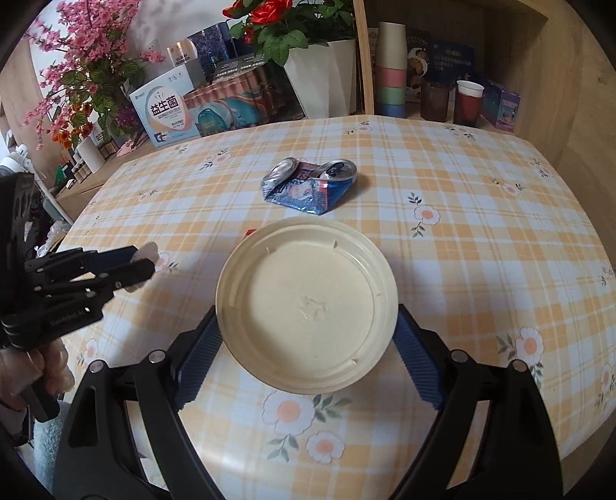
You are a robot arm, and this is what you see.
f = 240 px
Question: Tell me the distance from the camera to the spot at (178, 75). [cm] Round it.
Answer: 45

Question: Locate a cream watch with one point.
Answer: cream watch not visible

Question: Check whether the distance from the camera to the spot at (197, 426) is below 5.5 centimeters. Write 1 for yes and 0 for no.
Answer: 0

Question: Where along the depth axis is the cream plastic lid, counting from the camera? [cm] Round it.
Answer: 12

